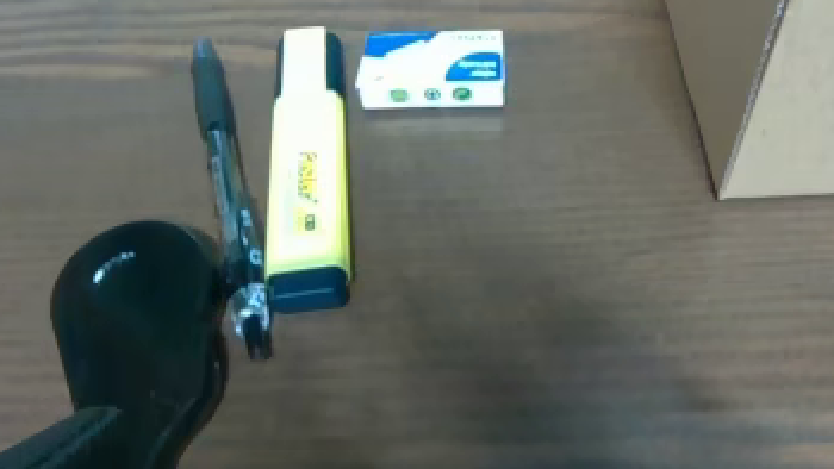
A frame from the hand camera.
Prompt: Viewing the camera frame through a mirror by mistake, on which side of the gripper would the dark pen seen at [249, 313] seem to be, left or right?
Response: right

Prompt: Turn the image a quarter turn counterclockwise. Which of the yellow highlighter seen at [306, 179] or the dark pen seen at [249, 313] would then be further left?
Response: the yellow highlighter

